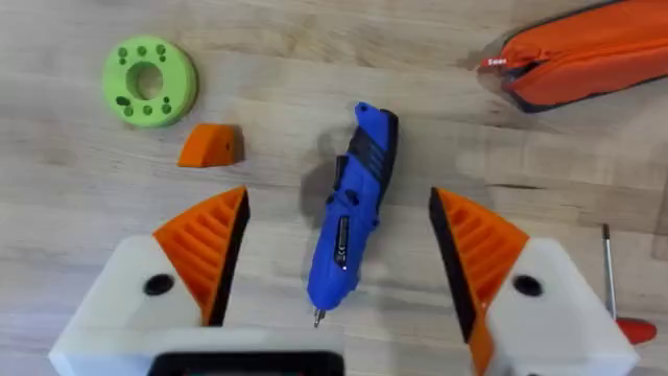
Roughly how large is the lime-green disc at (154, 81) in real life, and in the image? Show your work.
Physical size ≈ 8.9 cm
Endpoints: (103, 81), (196, 81)
Size in pixels = 196 - 103 = 93 px
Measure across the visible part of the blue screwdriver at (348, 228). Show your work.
Physical size ≈ 19.7 cm
Endpoints: (328, 309), (378, 109)
Size in pixels = √((378 - 328)² + (309 - 109)²) = 206 px
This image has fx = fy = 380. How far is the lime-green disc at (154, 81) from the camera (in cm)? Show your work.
Depth = focal length × physical size / size in pixels = 380 × 8.9 / 93 = 36.4 cm
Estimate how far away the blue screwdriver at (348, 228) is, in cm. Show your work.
Depth = focal length × physical size / size in pixels = 380 × 19.7 / 206 = 36.3 cm
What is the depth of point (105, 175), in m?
0.401
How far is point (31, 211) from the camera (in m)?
0.406
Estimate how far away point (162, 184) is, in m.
0.400
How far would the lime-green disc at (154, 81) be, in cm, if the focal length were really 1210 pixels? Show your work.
Depth = focal length × physical size / size in pixels = 1210 × 8.9 / 93 = 115.8 cm
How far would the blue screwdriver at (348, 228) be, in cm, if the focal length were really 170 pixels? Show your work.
Depth = focal length × physical size / size in pixels = 170 × 19.7 / 206 = 16.3 cm
